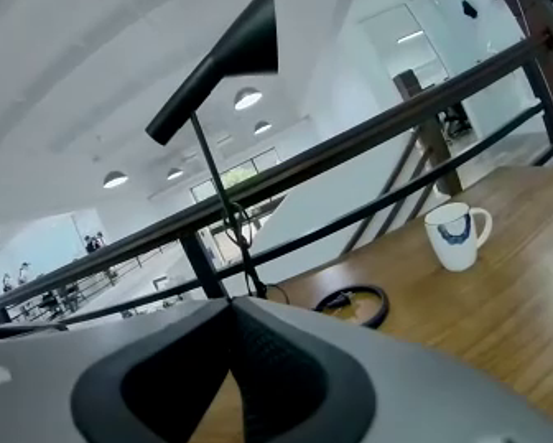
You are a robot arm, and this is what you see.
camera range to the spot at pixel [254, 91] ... 159.8 inches
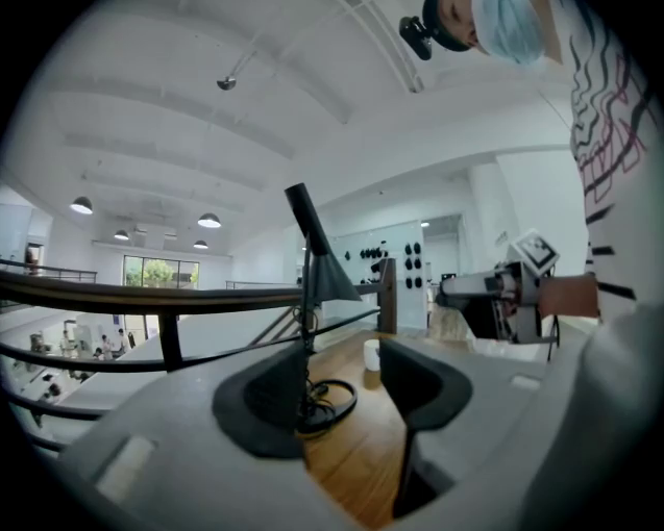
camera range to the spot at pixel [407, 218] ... 145.7 inches
